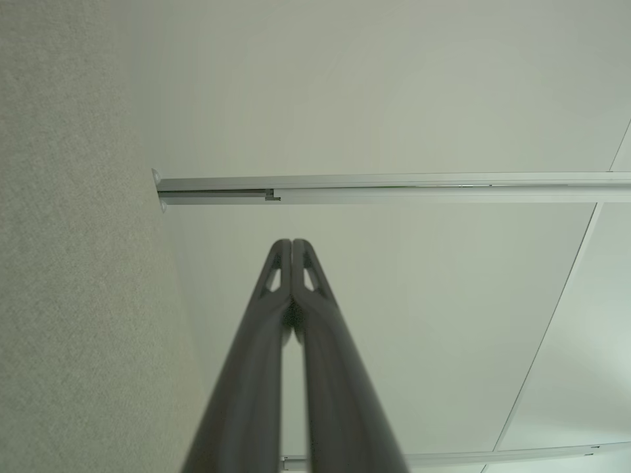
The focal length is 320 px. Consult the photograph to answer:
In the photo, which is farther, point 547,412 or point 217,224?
point 547,412

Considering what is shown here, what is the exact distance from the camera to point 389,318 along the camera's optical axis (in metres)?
0.915

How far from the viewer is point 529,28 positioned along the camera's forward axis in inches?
23.39

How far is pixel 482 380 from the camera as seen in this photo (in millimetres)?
1054

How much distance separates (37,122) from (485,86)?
72.5 cm

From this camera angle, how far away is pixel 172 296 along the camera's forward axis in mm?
416

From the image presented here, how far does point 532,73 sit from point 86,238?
2.613 feet

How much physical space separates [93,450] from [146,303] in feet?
0.457

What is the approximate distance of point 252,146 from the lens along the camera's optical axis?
666 mm

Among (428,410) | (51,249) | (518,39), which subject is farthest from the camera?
(428,410)

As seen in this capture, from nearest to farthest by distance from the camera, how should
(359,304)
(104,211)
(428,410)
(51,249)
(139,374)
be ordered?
(51,249) → (104,211) → (139,374) → (359,304) → (428,410)

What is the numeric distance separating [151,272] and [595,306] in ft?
3.742

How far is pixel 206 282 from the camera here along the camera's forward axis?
82.8cm

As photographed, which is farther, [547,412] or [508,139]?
[547,412]

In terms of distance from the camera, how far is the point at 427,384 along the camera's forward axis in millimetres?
1057

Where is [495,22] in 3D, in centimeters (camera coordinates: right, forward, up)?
(33.6, 58.6, 40.1)

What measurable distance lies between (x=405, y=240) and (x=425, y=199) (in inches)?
4.48

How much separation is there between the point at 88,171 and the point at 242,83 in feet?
1.449

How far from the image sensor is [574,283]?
2.894 feet

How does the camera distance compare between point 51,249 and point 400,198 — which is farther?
point 400,198

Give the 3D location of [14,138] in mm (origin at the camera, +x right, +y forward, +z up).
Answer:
(-176, 171, 57)

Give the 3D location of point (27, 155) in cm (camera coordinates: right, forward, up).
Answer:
(-17.5, 18.1, 4.9)

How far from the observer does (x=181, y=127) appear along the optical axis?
636mm
